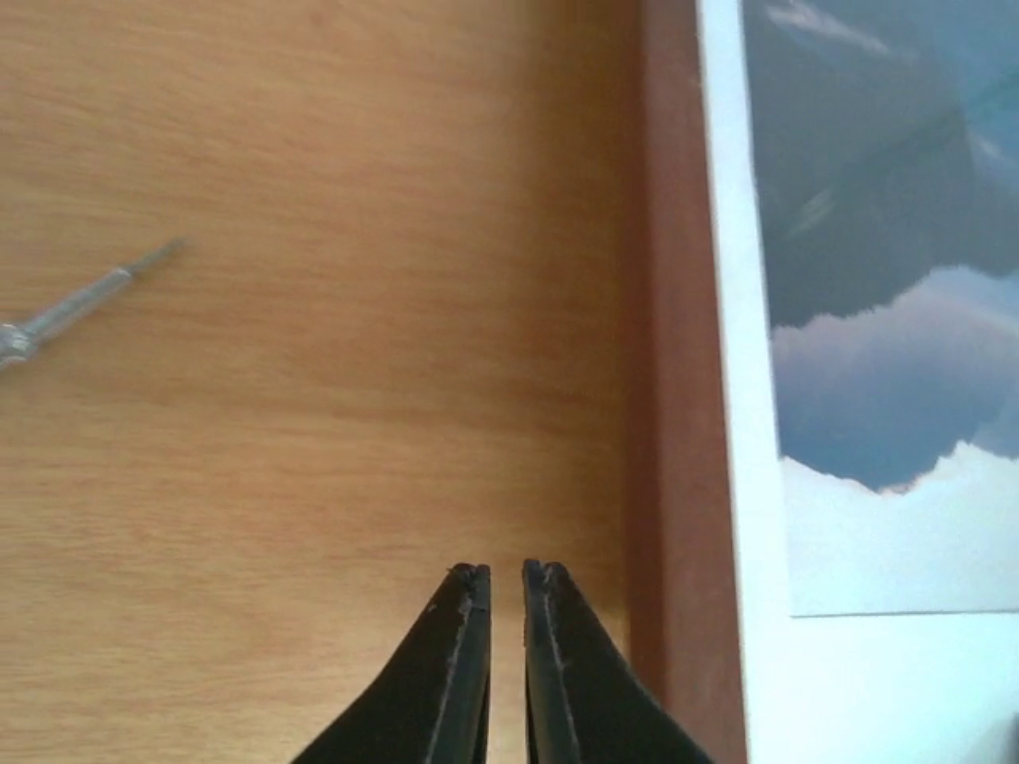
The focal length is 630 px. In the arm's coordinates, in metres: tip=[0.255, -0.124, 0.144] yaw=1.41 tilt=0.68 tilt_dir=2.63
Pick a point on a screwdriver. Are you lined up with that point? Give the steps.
Screwdriver: at (23, 341)
Spot straight below the gripper: (409, 535)
Gap right in the image ≈ -0.130 m
Gap up in the image ≈ 0.063 m
Image right, in the arm's axes = (cos(yaw), sin(yaw)) = (cos(1.41), sin(1.41)) = (0.160, 0.987)
Image up, in the arm's axes = (-sin(yaw), cos(yaw)) = (-0.987, 0.160)
Move = gap right × image right + gap up × image up = -0.130 × (0.160, 0.987) + 0.063 × (-0.987, 0.160) = (-0.083, -0.118) m
Target = tip + move = (0.255, -0.124) + (-0.083, -0.118) = (0.172, -0.242) m
Distance to move = √((-0.083)² + (-0.118)²) = 0.144 m
Lined up (within 0.02 m)? 0.144 ≥ 0.02, so no
